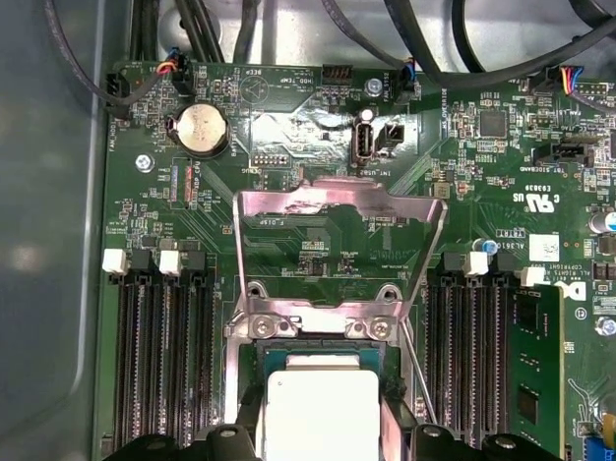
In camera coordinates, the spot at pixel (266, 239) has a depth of 16.1cm.
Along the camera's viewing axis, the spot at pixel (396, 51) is 18.2cm out.
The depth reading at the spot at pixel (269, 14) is 18.3cm.
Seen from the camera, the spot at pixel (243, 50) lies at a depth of 18.1cm.
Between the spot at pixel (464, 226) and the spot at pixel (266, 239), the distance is 8.4cm.
